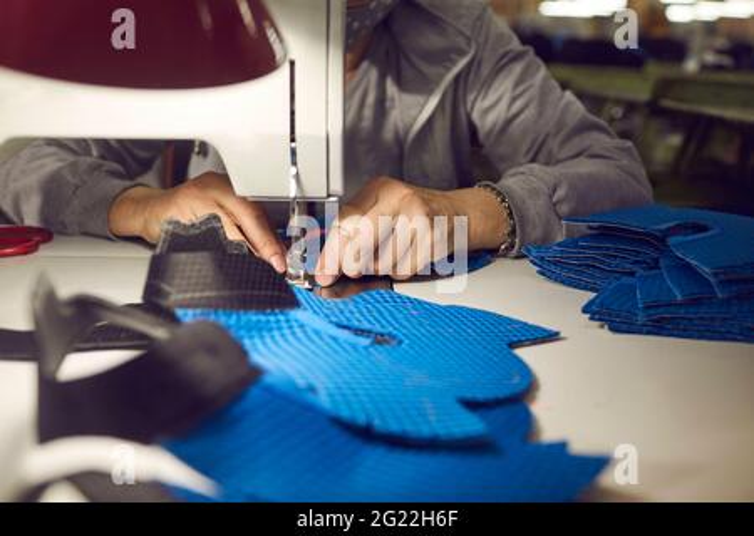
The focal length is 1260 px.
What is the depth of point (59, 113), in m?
1.013
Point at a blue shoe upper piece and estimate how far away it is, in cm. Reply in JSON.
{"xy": [371, 466], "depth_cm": 74.5}
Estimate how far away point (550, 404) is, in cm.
85.5
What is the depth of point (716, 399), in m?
0.871
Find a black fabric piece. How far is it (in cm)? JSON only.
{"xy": [138, 382], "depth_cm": 77.9}
